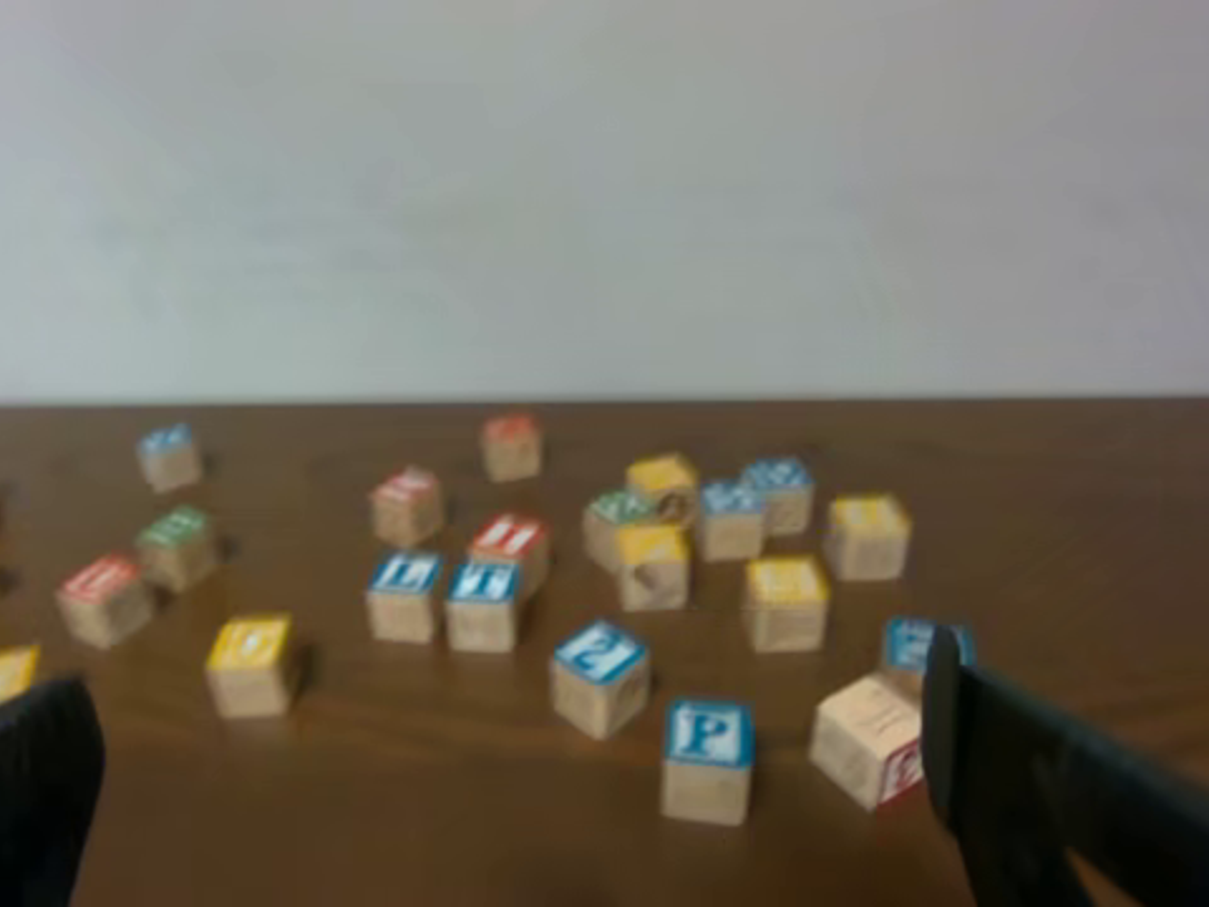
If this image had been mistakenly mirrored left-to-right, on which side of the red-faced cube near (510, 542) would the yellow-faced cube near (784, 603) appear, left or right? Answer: left
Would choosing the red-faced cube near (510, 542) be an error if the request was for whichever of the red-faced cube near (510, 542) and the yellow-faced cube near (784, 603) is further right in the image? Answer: yes
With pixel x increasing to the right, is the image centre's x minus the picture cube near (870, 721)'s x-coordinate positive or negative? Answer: negative
